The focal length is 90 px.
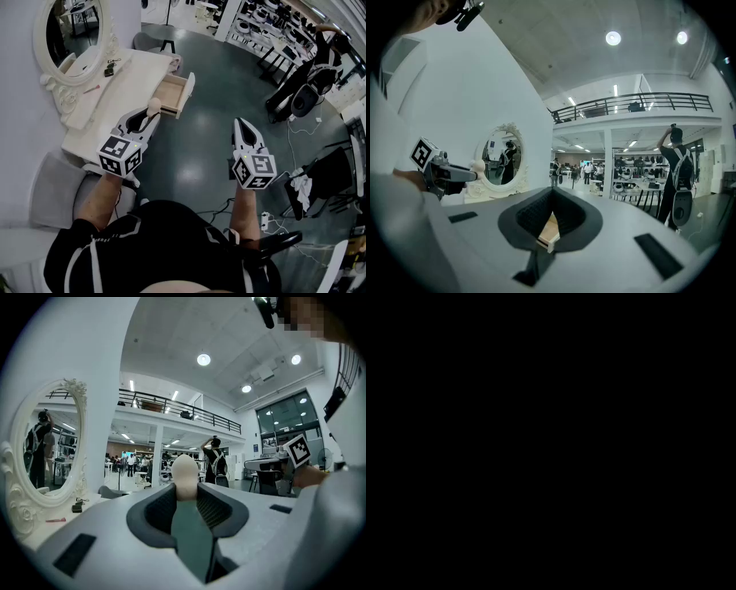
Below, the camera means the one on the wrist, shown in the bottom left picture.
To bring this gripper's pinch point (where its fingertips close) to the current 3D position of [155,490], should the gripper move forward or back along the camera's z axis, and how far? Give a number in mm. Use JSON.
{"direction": "back", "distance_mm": 33}

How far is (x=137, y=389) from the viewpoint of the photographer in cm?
450.2

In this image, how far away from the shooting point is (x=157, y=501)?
2.71 inches

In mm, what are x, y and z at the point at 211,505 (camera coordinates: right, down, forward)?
(26, 60, 68)

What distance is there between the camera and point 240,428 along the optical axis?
5391 mm

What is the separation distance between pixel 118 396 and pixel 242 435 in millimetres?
6313

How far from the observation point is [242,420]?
214.36 inches

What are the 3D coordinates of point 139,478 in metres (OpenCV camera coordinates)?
(-2.254, 1.868, 3.925)

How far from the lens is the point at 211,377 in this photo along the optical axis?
3791 mm

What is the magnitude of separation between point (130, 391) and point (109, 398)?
9.553ft

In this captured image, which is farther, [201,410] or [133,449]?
[133,449]

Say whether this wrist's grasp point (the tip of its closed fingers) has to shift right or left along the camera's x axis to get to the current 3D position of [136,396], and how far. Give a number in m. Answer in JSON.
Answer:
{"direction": "left", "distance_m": 1.907}

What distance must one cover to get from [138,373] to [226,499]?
4.977m

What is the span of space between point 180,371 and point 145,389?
2.476 m

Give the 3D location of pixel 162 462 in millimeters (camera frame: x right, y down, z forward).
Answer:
(-826, 773, 3220)

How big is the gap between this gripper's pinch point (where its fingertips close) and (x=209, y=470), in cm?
188.1

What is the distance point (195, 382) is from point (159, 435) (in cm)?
340.6

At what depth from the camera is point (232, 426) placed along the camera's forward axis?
5.143m

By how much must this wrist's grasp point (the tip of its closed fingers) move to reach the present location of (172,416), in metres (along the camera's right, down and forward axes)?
(-0.483, -1.018, 3.119)

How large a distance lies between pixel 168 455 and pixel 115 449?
4.364 metres

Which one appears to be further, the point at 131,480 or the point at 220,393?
the point at 220,393

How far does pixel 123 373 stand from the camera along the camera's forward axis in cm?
333.5

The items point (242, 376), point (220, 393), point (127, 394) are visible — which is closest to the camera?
point (127, 394)

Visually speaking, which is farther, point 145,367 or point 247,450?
point 247,450

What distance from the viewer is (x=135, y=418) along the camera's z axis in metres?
2.704

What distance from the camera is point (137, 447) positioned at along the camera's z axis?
5509mm

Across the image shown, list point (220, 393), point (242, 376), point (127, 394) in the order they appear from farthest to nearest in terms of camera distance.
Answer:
1. point (220, 393)
2. point (242, 376)
3. point (127, 394)
